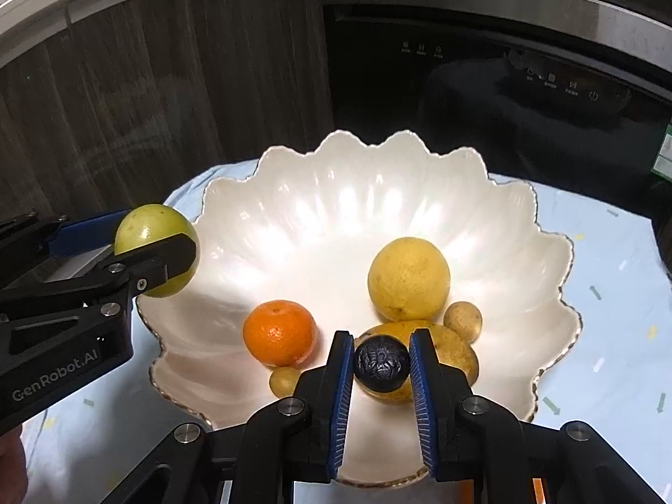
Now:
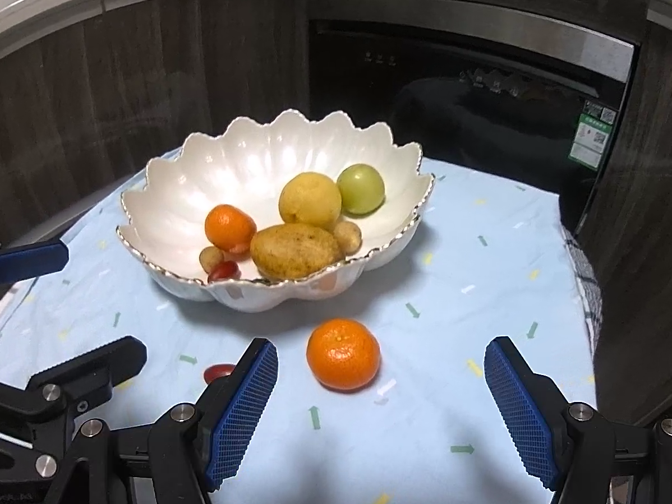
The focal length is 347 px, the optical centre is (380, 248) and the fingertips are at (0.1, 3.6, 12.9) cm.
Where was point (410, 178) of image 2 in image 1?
[528, 233]
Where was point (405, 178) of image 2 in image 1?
[519, 231]
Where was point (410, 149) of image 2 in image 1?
[518, 192]
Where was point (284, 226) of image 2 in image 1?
[395, 333]
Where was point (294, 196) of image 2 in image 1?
[399, 284]
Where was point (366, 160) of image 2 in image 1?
[451, 198]
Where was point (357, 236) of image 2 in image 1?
[479, 323]
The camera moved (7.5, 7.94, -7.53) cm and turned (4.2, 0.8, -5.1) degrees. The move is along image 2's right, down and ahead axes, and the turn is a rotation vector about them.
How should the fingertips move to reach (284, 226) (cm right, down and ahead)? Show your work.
In image 1: (395, 333)
Lens distortion: small
With the camera's turn undone = (395, 333) rotated by (-4.2, -0.8, 5.1) degrees = (381, 361)
Shift in y = 361 - 226 = 135 px
Pixels from centre = 361 - 248 = 113 px
Depth = (focal length · move down - pixels from centre · move ahead) / shift = (347 · 7.94 - 113 · (-7.53)) / 135 = (2755.18 - (-850.89)) / 135 = 3606.07 / 135 = 26.7 cm
Right of the camera ≈ -7.6 cm
Down from the camera ≈ -1.8 cm
From the fingertips = (right, down, depth) - fingertips = (-7.6, -1.8, 26.7) - (0.1, 3.6, 12.9) = (-7.7, -5.4, 13.8) cm
Between the fingers? no
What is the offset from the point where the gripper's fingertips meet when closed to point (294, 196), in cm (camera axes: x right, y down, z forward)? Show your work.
In image 1: (399, 284)
Lens distortion: small
With the camera's turn undone = (399, 284) rotated by (-4.2, -0.8, 5.1) degrees = (390, 311)
Shift in y = 311 - 196 = 115 px
Pixels from centre = 311 - 248 = 63 px
Depth = (focal length · move down - pixels from centre · move ahead) / shift = (347 · 7.94 - 63 · (-7.53)) / 115 = (2755.18 - (-474.39)) / 115 = 3229.57 / 115 = 28.1 cm
Right of the camera ≈ -7.1 cm
Down from the camera ≈ -4.4 cm
From the fingertips = (right, down, depth) - fingertips = (-7.1, -4.4, 28.1) - (0.1, 3.6, 12.9) = (-7.2, -8.0, 15.2) cm
Between the fingers? no
